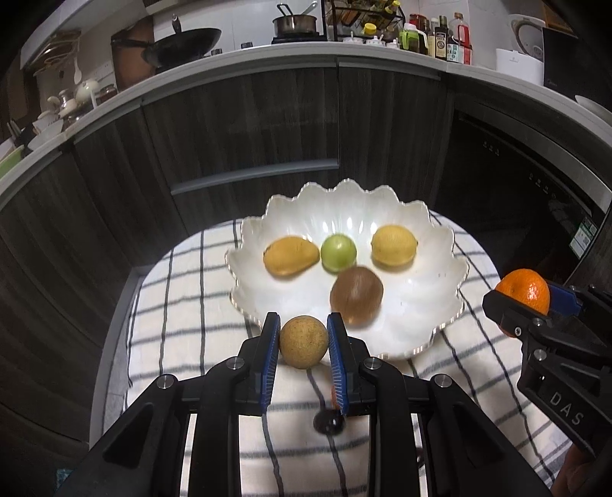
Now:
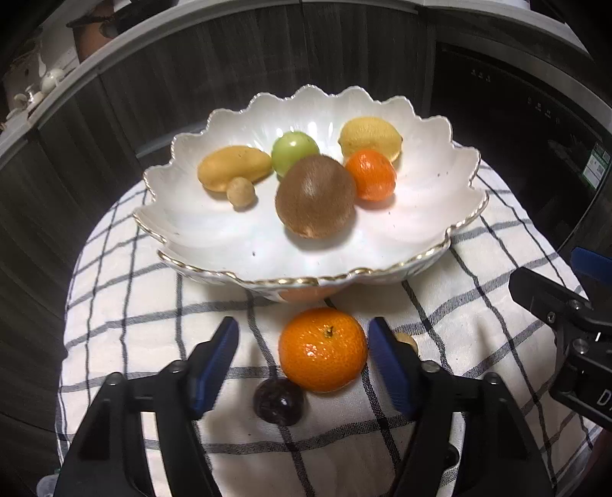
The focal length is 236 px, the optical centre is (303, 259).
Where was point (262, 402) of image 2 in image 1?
[322, 422]
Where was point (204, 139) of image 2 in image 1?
[264, 223]
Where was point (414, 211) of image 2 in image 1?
[418, 303]
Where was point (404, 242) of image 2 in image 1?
[410, 329]
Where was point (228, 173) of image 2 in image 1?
[289, 262]
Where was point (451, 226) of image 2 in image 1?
[436, 329]
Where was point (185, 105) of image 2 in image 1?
[224, 154]
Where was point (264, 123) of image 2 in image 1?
[312, 213]
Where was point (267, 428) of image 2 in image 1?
[318, 438]
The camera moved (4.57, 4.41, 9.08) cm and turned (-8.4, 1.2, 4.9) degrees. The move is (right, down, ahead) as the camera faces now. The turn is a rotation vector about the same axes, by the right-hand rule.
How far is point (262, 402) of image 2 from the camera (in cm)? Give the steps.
In image 1: (322, 422)
Lens distortion: too large to triangulate
Depth by eye: about 10.5 cm
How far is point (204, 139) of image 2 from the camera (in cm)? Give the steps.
In image 1: (264, 223)
Lens distortion: too large to triangulate
Depth by eye: about 22.6 cm
